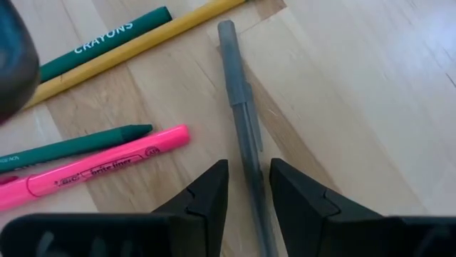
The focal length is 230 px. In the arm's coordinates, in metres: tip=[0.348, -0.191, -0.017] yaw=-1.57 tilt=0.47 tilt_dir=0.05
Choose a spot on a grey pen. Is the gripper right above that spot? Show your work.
Grey pen: at (239, 107)
Going straight down, the gripper lands at: (250, 171)
Gap right in the image ≈ -0.006 m
Gap up in the image ≈ 0.027 m
Image right, in the arm's axes = (cos(yaw), sin(yaw)) = (cos(-1.57), sin(-1.57)) = (0.001, -1.000)
Image up, in the arm's axes = (-sin(yaw), cos(yaw)) = (1.000, 0.001)
Move = gap right × image right + gap up × image up = -0.006 × (0.001, -1.000) + 0.027 × (1.000, 0.001) = (0.027, 0.006) m
New position = tip + move = (0.348, -0.191) + (0.027, 0.006) = (0.375, -0.185) m
Length of the move = √(0.027² + 0.006²) = 0.028 m
Lined up (within 0.02 m)? 0.028 ≥ 0.02, so no
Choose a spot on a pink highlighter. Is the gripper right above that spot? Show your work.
Pink highlighter: at (107, 168)
Going straight down, the gripper lands at: (250, 171)
Gap right in the image ≈ -0.060 m
Gap up in the image ≈ 0.002 m
Image right, in the arm's axes = (cos(yaw), sin(yaw)) = (cos(-1.57), sin(-1.57)) = (0.001, -1.000)
Image up, in the arm's axes = (-sin(yaw), cos(yaw)) = (1.000, 0.001)
Move = gap right × image right + gap up × image up = -0.060 × (0.001, -1.000) + 0.002 × (1.000, 0.001) = (0.002, 0.060) m
New position = tip + move = (0.348, -0.191) + (0.002, 0.060) = (0.350, -0.131) m
Length of the move = √(0.002² + 0.060²) = 0.060 m
Lined up (within 0.02 m)? 0.060 ≥ 0.02, so no
